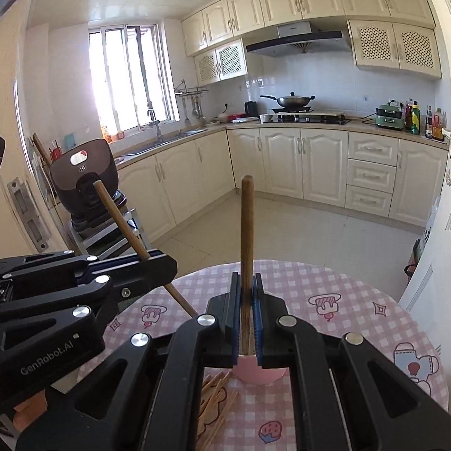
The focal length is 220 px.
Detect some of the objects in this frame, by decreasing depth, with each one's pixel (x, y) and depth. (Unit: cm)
white door: [207, 70]; 202.4 cm
white door: [245, 146]; 201.3 cm
white door: [213, 151]; 197.8 cm
white door: [281, 151]; 181.7 cm
white door: [179, 168]; 172.0 cm
white door: [324, 157]; 160.2 cm
white kitchen cabinet: [141, 181]; 145.0 cm
white kitchen cabinet: [384, 150]; 125.8 cm
green kitchen appliance: [387, 116]; 119.5 cm
white kitchen cabinet: [420, 173]; 114.6 cm

